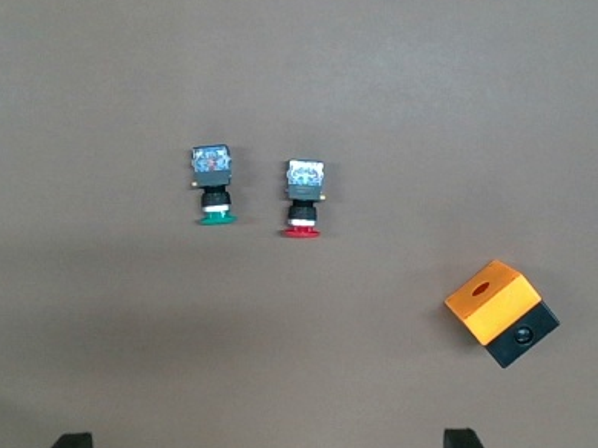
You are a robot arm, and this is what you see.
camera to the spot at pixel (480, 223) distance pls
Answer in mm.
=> 625 millimetres
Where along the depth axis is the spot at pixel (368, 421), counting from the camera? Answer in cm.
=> 65.7 centimetres
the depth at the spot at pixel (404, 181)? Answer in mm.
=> 617 millimetres
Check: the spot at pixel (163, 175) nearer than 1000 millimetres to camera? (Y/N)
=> Y
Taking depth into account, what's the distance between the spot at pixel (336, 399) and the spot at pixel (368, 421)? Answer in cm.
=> 4.4 centimetres
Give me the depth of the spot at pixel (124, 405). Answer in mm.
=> 649 millimetres
